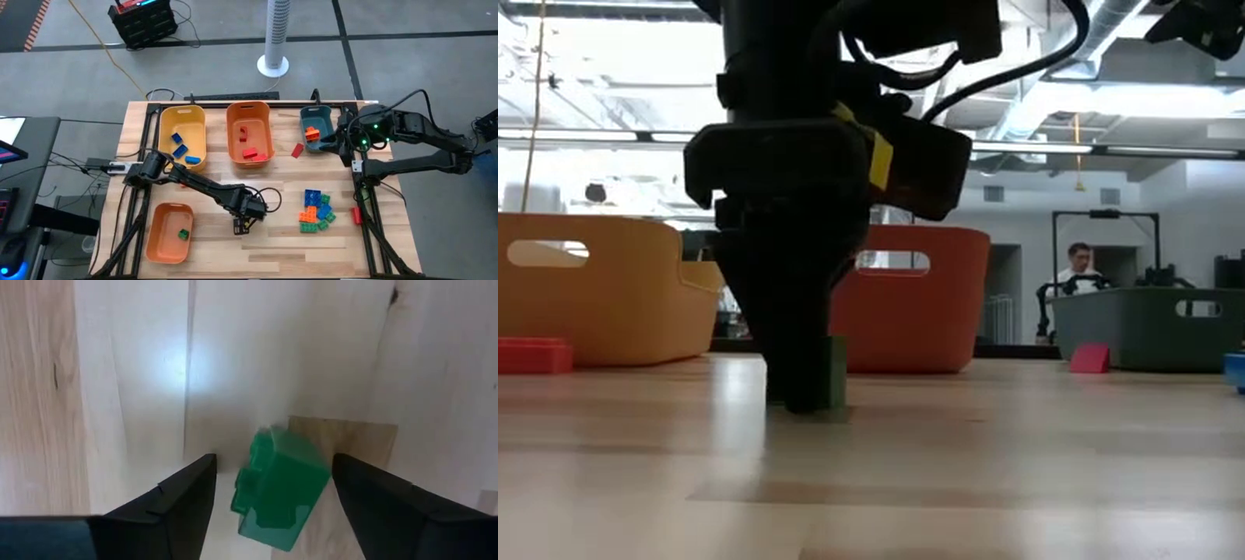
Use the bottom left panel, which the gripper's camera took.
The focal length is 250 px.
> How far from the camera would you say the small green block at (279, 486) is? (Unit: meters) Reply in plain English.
Looks like 0.086 meters.
